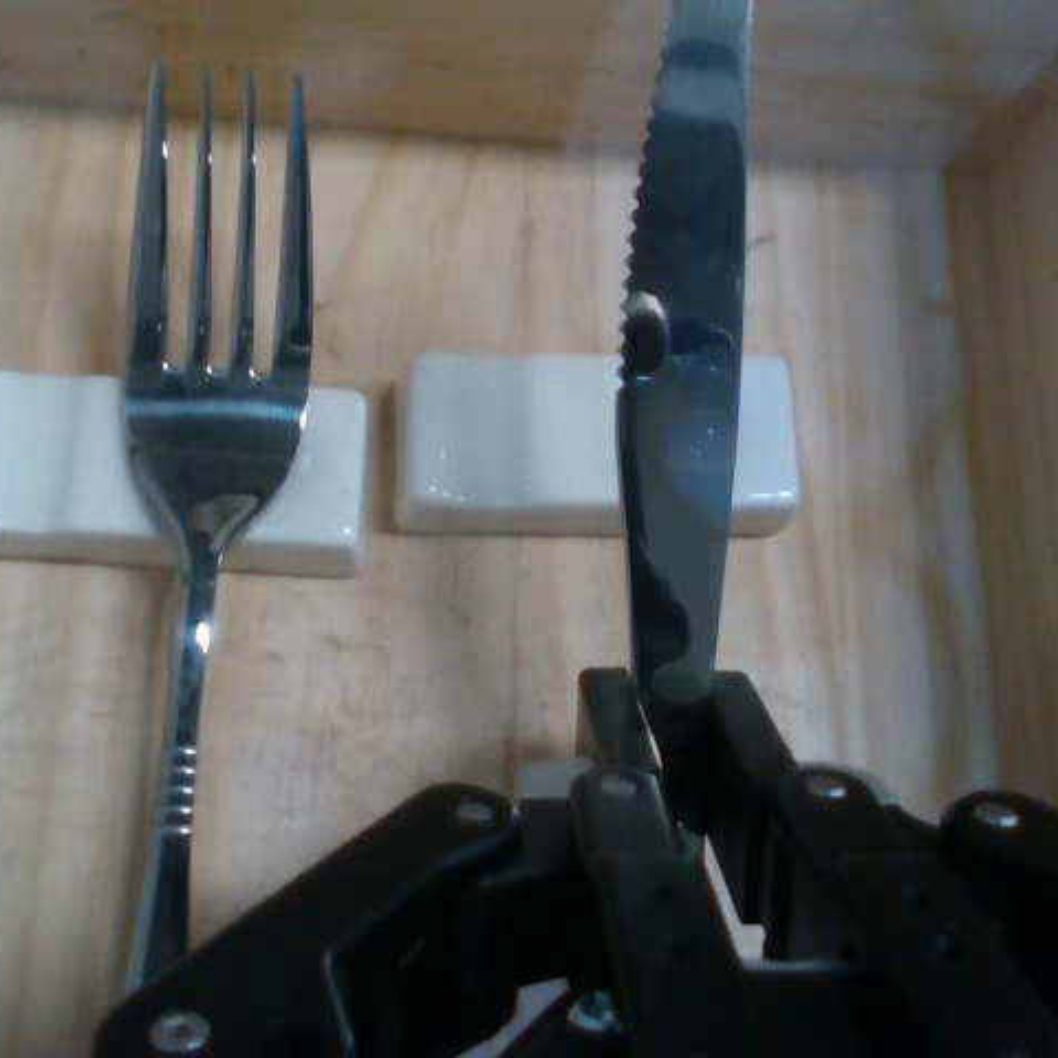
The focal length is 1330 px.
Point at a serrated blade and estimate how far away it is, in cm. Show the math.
Position in the image: (677, 402)
Edge pixels: (625, 347), (739, 353)
Apparent size = √((739 - 625)² + (353 - 347)²) = 114 px
Physical size ≈ 1.5 cm
Depth = focal length · physical size / apparent size = 1330 · 1.5 / 114 = 17.5 cm
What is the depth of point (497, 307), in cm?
27.3
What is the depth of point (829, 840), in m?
0.127
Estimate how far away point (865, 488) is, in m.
0.268
